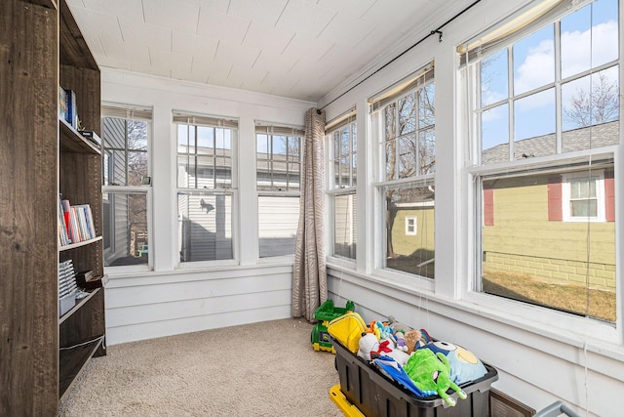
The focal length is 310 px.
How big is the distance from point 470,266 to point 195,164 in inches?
104

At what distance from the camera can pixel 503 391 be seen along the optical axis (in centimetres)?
159

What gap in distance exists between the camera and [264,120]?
3.35 metres

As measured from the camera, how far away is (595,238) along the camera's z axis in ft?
4.40

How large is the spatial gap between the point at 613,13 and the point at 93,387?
11.6ft

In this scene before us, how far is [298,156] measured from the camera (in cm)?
361

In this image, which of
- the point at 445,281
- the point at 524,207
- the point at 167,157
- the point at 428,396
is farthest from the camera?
the point at 167,157

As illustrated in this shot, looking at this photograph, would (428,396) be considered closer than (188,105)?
Yes

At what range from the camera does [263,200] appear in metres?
3.44

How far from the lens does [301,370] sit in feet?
7.56

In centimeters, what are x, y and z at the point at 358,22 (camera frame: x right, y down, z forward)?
(31, -126, 208)

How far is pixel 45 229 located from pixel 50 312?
411 mm

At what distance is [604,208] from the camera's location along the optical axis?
131 cm

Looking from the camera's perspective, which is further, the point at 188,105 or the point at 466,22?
the point at 188,105

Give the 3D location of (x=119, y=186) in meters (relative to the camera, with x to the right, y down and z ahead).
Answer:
(-1.81, -0.21, 2.88)

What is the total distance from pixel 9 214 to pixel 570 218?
8.68ft

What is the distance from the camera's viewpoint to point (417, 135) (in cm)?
227

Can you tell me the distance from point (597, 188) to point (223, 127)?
9.74 feet

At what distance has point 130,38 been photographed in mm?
2273

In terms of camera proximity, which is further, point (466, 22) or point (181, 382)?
point (181, 382)

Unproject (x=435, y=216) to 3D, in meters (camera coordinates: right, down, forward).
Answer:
(0.82, 0.05, 2.03)

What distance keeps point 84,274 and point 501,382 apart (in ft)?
9.05

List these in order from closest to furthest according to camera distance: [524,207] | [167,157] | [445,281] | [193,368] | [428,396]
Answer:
[428,396] < [524,207] < [445,281] < [193,368] < [167,157]
